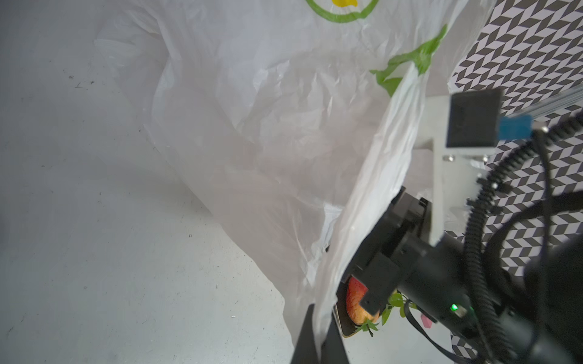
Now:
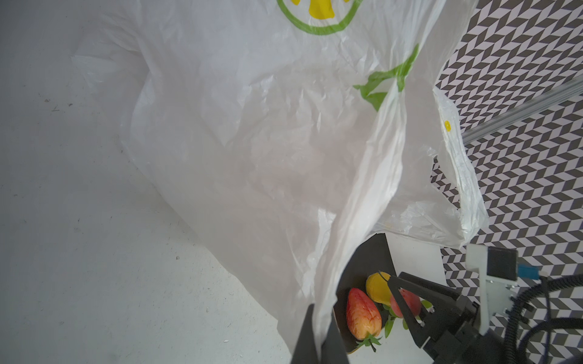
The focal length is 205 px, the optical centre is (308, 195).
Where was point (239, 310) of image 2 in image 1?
[246, 288]
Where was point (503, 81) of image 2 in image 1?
[511, 82]
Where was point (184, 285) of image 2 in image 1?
[196, 262]
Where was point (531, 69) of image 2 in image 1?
[540, 71]
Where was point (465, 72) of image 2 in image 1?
[475, 71]
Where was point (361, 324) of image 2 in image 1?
[360, 309]
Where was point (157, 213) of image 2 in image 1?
[172, 192]
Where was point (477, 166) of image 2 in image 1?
hidden
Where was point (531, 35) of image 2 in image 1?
[543, 36]
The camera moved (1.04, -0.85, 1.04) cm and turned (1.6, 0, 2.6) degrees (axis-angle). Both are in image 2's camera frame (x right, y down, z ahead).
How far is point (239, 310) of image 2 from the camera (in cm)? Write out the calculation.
Same point in image 1: (246, 288)
Lens distortion: small, but non-square pixels can throw off triangulation
Depth by eye ~ 26.7 cm
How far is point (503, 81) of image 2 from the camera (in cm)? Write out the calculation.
Same point in image 1: (511, 82)
Lens distortion: small
Corrected for the turn = (511, 82) rotated by (-1.6, 0, -2.6) degrees = (503, 80)
Parallax in y = 80 - 81 = -1 px, too small to triangulate
Depth by eye ~ 58.6 cm
